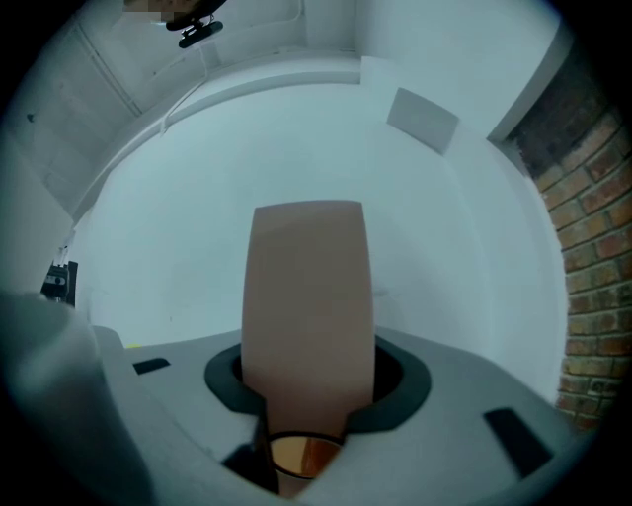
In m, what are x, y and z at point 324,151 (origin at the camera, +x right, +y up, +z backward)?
(0.021, 0.284, -0.384)

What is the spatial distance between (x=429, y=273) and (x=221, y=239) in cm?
48.1

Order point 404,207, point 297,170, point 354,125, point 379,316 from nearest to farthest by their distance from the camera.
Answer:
point 379,316, point 404,207, point 297,170, point 354,125

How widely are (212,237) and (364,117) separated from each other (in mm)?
660

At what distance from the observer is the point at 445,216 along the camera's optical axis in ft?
1.035

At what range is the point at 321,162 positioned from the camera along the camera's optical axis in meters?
0.372

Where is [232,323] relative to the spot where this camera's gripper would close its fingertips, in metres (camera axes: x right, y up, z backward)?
(-0.169, -0.100, -0.161)

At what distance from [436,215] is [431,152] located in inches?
10.65

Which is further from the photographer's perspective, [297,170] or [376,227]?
[297,170]

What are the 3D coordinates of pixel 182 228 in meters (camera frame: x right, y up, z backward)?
(-0.382, 0.061, -0.335)

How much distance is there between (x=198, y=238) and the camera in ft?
1.063

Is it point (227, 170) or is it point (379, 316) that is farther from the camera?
point (227, 170)

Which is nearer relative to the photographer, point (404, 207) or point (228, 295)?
point (228, 295)

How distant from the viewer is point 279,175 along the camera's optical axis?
14.34 inches

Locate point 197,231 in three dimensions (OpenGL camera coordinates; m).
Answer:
(-0.313, 0.049, -0.330)

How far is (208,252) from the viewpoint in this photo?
0.312 metres

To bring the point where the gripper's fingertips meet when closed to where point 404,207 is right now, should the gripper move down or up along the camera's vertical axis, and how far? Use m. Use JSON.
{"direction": "up", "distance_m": 0.158}

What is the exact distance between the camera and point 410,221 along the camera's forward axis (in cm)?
31.4

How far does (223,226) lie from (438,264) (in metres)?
0.517

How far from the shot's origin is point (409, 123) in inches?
14.60

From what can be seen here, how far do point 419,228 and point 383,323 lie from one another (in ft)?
0.750

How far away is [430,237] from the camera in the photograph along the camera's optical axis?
0.302m

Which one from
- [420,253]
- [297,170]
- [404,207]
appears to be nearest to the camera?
[420,253]

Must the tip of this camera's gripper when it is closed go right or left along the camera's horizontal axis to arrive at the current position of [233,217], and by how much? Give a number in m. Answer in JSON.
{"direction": "left", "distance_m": 0.198}

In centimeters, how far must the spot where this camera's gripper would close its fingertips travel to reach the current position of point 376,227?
26.9

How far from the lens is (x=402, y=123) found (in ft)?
1.272

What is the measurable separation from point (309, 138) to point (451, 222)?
479 millimetres
